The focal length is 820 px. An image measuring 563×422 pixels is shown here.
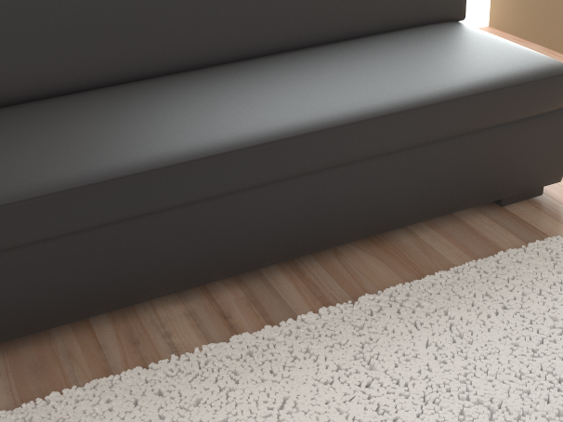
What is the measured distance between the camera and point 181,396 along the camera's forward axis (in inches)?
76.7

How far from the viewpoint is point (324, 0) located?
8.93 ft

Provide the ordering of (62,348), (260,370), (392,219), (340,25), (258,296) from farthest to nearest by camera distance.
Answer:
(340,25) → (392,219) → (258,296) → (62,348) → (260,370)

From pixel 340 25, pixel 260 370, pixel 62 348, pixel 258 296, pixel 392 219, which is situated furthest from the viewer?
pixel 340 25

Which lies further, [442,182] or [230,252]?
[442,182]

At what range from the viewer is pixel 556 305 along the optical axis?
7.21ft

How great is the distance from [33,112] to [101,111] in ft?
0.66

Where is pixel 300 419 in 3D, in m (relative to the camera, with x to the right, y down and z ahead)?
(0.04, 0.46, 1.87)

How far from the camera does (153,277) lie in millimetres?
2192

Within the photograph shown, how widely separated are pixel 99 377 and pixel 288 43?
49.2 inches

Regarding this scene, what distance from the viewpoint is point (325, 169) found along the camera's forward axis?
7.54 ft

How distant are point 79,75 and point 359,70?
856 mm

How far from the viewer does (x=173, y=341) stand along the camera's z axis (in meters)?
2.16

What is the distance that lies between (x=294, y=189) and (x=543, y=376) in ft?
2.55

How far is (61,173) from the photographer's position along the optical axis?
77.9 inches

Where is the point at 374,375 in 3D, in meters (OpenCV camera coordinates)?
(0.22, 0.38, 1.98)

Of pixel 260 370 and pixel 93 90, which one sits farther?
pixel 93 90

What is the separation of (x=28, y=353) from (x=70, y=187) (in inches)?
19.2

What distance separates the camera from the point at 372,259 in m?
2.47

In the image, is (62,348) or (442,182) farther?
(442,182)

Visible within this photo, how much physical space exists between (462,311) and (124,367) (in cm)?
88

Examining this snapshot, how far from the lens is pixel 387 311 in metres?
2.19

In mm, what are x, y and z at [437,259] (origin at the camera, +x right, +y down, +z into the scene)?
(455, 140, 2460)
